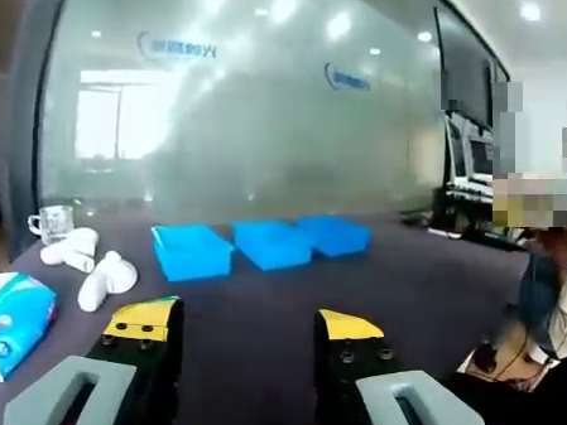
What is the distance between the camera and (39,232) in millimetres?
381

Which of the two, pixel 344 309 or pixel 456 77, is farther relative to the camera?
pixel 456 77

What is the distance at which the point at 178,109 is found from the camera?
66.8 cm

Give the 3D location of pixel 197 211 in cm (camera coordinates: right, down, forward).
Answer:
(-25.3, -0.2, 76.4)

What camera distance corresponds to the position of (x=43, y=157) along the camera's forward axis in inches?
19.62

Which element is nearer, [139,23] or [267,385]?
[267,385]

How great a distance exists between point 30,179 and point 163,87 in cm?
45.8

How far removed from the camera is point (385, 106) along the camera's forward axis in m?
1.064

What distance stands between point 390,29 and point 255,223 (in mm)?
1169

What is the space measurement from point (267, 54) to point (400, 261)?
72.0 cm

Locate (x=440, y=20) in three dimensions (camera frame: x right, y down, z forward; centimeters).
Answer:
(57.2, -62.7, 62.4)

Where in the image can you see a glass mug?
[53,221]

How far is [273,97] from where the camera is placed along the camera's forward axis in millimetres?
802

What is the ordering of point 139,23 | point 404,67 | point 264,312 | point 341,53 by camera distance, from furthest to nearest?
1. point 404,67
2. point 341,53
3. point 139,23
4. point 264,312

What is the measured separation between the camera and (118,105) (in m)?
0.581

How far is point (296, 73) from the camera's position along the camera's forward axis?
2.697 feet

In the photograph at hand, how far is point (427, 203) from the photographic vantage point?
1.379 m

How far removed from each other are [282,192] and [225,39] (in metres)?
0.530
